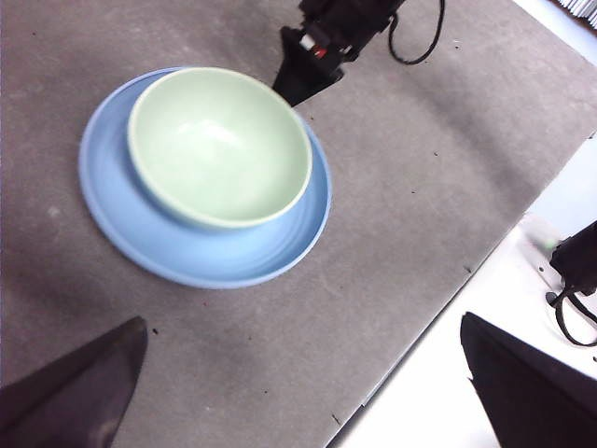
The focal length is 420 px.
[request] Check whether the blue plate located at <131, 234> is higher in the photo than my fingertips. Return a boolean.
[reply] True.
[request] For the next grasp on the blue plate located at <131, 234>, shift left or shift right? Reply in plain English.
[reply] My answer: left.
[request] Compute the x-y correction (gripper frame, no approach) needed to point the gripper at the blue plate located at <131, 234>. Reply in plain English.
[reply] It's 13.4 cm left and 5.0 cm down in the gripper's frame.
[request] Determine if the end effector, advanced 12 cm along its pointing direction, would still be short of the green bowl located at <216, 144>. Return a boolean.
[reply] true
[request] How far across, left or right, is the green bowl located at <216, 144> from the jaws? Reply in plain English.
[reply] From here, 8.2 cm left.
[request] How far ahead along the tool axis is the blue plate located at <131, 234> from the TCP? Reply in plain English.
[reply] Still 19.7 cm.
